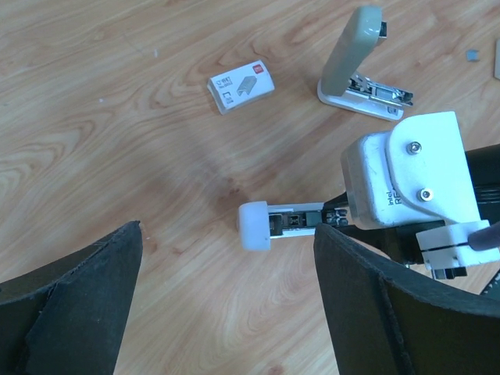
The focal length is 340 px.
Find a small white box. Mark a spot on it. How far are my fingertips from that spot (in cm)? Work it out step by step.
Where the fingertips would meet: pixel (227, 230), depth ≈ 14.9 cm
Small white box: pixel (237, 87), depth ≈ 29.9 cm
Forward = object depth - fingertip depth = 29.9 - 14.9 = 15.0 cm
Right of the fingertips ≈ 0.7 cm
Down from the fingertips ≈ -10.8 cm
Straight-line distance = sqrt(forward^2 + right^2 + down^2) = sqrt(15.0^2 + 0.7^2 + (-10.8)^2) = 18.5 cm
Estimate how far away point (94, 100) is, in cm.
27.5
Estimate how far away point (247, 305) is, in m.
0.299
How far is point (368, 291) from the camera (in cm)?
9.3
